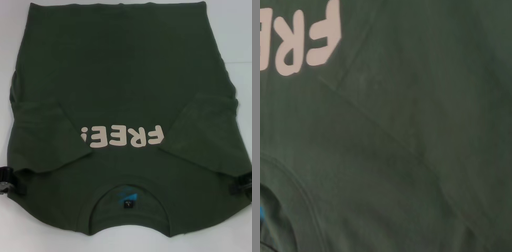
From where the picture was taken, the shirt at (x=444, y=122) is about 21cm away.
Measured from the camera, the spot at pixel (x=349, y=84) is 26cm away.
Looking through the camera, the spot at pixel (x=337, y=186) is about 26cm away.
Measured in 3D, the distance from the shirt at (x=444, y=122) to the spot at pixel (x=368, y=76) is 7cm.
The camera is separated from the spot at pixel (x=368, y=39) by 26cm.
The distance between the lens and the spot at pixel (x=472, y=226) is 20cm.
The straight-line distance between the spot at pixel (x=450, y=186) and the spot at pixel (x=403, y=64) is 8cm.
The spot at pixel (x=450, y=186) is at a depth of 21cm.
